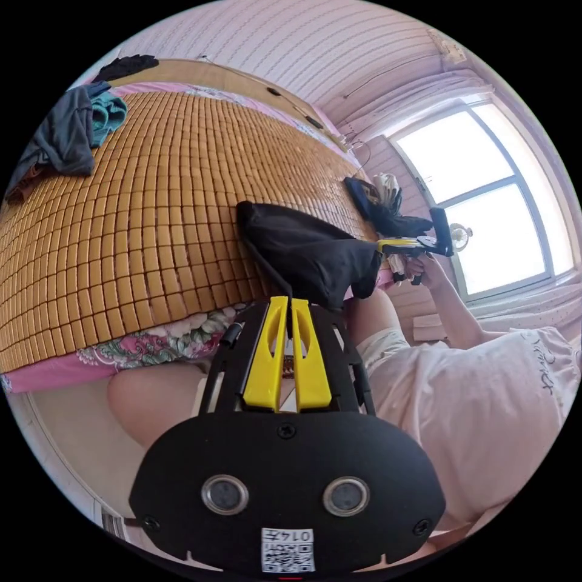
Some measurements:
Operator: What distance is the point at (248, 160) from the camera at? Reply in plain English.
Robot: The point at (248, 160) appears at a camera distance of 46.9 centimeters.
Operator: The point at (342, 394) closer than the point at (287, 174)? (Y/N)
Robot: Y
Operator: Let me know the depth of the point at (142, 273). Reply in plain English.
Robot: The distance from the camera to the point at (142, 273) comes out to 23.4 centimeters.
